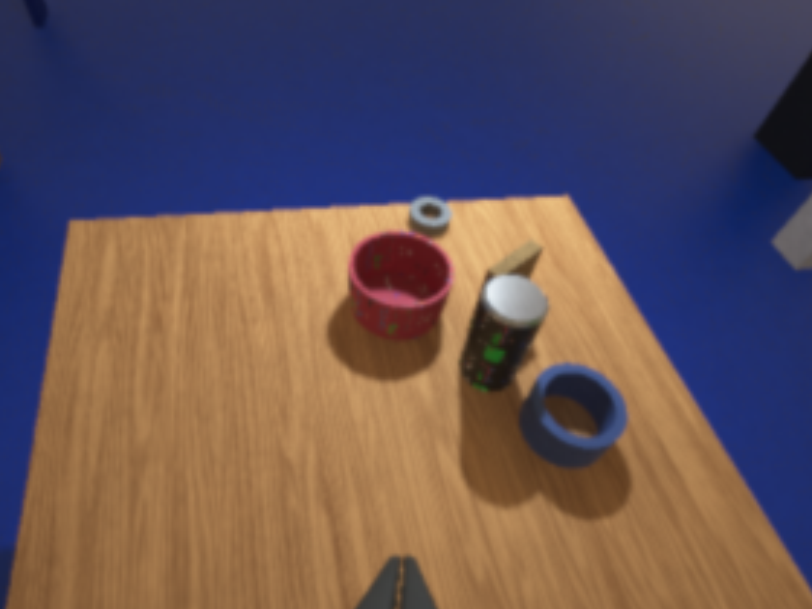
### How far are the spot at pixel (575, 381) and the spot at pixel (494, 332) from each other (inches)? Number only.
5.0

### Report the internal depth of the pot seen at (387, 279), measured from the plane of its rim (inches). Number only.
2.4

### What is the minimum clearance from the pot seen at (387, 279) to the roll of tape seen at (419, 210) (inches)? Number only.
3.0

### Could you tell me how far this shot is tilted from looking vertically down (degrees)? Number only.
42

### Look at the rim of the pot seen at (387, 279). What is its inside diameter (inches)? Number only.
4.2

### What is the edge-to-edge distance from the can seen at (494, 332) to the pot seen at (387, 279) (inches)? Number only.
1.7

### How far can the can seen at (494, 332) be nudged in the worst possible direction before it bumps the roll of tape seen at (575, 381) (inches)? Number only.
0.9

